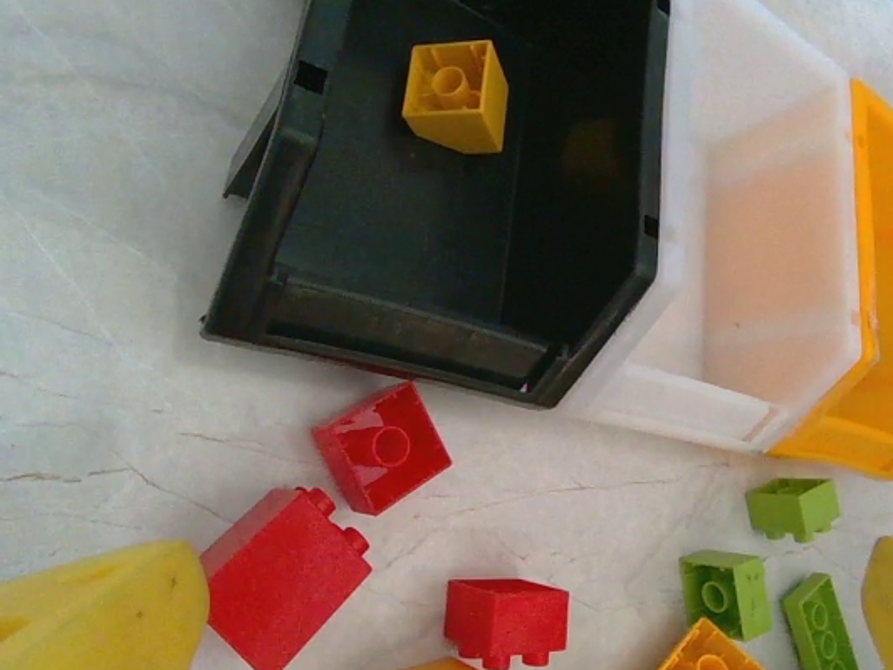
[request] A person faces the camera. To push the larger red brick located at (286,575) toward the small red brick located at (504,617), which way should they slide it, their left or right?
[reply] left
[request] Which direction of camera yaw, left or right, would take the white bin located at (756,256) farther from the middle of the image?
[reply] left
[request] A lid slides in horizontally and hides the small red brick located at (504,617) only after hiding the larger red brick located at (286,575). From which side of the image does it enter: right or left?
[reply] left
